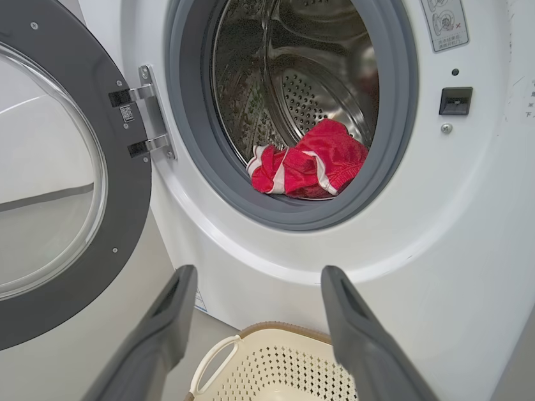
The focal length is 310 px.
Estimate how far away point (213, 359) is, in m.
0.49
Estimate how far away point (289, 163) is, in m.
0.47
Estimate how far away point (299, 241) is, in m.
0.45
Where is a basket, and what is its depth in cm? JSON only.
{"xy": [274, 378], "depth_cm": 54.0}
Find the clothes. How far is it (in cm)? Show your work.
Location: (310, 163)
Endpoints: (254, 188), (362, 144)
Size in the image = √((362 − 254)² + (188 − 144)²) = 117 px
Real size ≈ 17.1 cm
Depth = focal length × real size ÷ size in the image = 310 × 17.1 ÷ 117 = 45.3 cm
